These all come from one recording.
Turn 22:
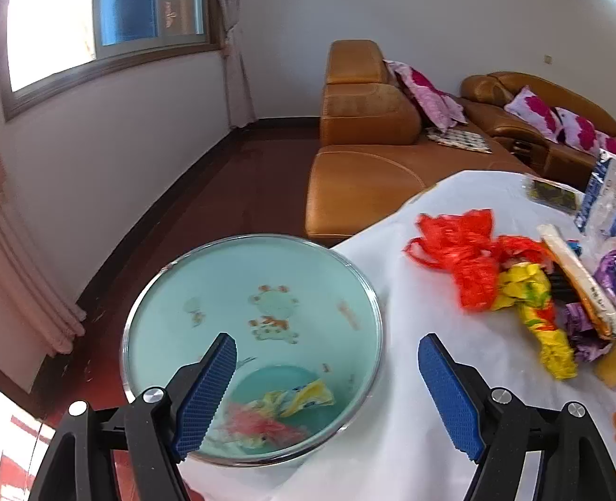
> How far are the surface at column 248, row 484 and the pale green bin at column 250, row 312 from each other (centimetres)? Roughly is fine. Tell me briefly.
Best guess: 23 cm.
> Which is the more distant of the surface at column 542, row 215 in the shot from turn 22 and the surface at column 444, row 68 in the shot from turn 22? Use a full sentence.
It would be the surface at column 444, row 68 in the shot from turn 22.
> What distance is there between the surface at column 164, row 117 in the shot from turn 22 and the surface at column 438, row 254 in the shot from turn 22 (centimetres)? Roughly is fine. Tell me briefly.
Somewhere around 170 cm.
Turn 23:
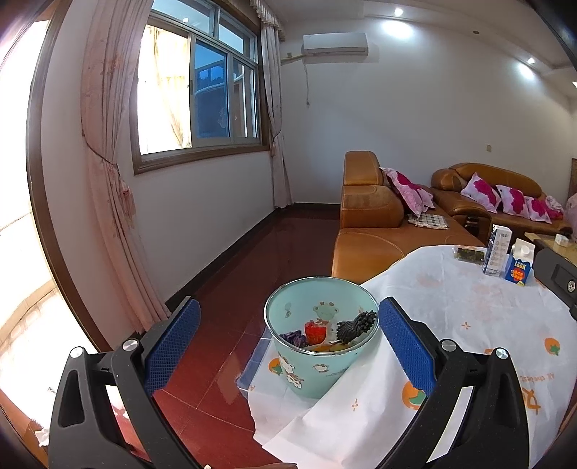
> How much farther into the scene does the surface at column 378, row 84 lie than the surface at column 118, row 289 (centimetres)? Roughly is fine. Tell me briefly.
Close to 134 cm.
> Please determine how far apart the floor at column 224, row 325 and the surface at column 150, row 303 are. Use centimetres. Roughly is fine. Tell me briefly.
Just about 44 cm.
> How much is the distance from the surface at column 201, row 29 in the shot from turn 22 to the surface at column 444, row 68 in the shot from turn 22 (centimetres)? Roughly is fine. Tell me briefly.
roughly 205 cm
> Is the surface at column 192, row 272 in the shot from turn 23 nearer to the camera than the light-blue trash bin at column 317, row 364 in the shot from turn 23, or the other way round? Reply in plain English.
Closer: the light-blue trash bin at column 317, row 364 in the shot from turn 23
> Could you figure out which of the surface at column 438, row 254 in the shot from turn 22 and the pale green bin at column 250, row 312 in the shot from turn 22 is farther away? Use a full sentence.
My answer is the pale green bin at column 250, row 312 in the shot from turn 22.
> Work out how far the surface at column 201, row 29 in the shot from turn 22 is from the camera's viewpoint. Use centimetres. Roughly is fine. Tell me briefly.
165 cm.
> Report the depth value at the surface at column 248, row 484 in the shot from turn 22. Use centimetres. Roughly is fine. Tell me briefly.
That's 28 cm.
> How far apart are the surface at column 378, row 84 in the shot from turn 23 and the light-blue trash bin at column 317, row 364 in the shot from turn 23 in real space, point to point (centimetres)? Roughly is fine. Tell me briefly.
That's roughly 298 cm.
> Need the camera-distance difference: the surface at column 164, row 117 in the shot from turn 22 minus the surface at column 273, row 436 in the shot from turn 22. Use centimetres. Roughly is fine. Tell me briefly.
Something like 111 cm.
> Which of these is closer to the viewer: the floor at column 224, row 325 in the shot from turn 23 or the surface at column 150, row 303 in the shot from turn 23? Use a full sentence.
The surface at column 150, row 303 in the shot from turn 23 is nearer the lens.
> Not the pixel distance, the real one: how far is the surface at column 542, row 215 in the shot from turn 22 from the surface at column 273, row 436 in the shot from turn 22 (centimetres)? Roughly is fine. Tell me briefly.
They're about 46 cm apart.
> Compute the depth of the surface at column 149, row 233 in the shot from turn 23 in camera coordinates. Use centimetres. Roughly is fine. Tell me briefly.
Depth: 103 cm.
